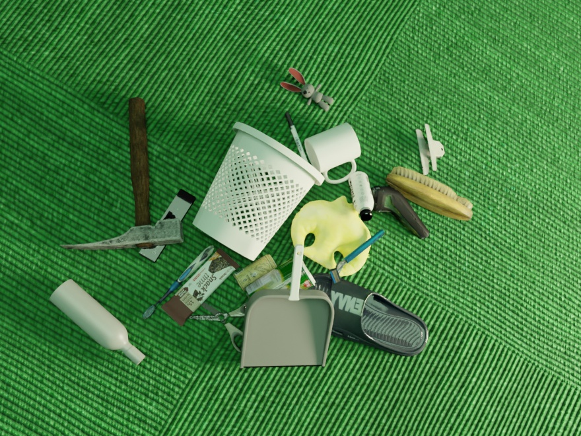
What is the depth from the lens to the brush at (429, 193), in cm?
124.0
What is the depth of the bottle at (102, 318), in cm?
110.4
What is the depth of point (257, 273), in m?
1.150
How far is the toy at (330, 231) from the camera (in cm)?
119.1
